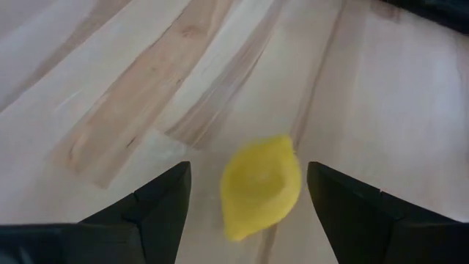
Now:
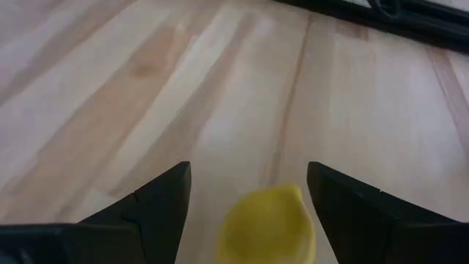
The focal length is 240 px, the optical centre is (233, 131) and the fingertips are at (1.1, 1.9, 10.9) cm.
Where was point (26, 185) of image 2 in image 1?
[93, 125]
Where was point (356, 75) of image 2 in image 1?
[382, 56]
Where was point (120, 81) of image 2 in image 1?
[171, 38]
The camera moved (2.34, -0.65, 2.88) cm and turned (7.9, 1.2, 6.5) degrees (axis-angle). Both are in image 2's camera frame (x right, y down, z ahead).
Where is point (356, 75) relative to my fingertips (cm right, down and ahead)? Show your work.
Same point in image 1: (382, 56)
Lens distortion: small
Corrected for the turn = (382, 56) rotated by (-7.9, -1.2, -6.5) degrees = (363, 77)
Disparity in x = 363 - 356 = 7 px, too small to triangulate
Depth ≈ 23.9 cm
Right of the camera ≈ 12.4 cm
Down from the camera ≈ -5.6 cm
From the fingertips = (right, down, depth) - fingertips = (12.4, -5.6, 23.9) - (1.1, 1.9, 10.9) = (11.3, -7.5, 13.0) cm
Between the fingers? no
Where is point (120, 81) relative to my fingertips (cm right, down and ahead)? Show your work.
Same point in image 1: (171, 38)
Lens distortion: small
Corrected for the turn = (171, 38) rotated by (-7.9, -1.2, -6.5) degrees = (160, 81)
Disparity in x = 160 - 120 = 40 px
Pixels from centre = 160 - 233 = -73 px
Depth = (focal length × move right - pixels from centre × move ahead) / disparity = (240 × 2.34 - (-73) × 2.88) / 40 = (561.6 - (-210.24)) / 40 = 771.84 / 40 = 19.3 cm
Right of the camera = (x - centre x) × depth / focal length = (120 - 233) × 19.3 / 240 = -9.1 cm
Down from the camera = (y - centre y) × depth / focal length = (81 - 131) × 19.3 / 240 = -4.0 cm
From the fingertips = (right, down, depth) - fingertips = (-9.1, -4.0, 19.3) - (1.1, 1.9, 10.9) = (-10.2, -5.9, 8.4) cm
Between the fingers? no
